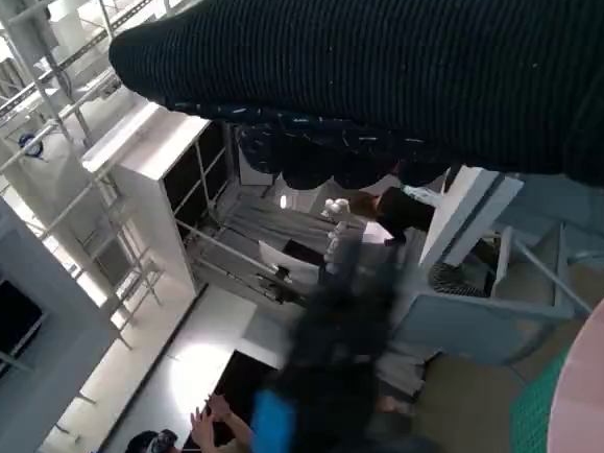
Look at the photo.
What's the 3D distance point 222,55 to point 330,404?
It's about 186mm.
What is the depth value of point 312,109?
Point 312,109 sits about 68mm away.
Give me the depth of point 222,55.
Point 222,55 sits about 69mm away.
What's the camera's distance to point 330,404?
211mm from the camera.
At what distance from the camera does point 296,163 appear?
109mm from the camera.
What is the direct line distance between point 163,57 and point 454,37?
Roughly 48mm in a straight line.
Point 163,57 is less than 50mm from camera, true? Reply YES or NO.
NO.
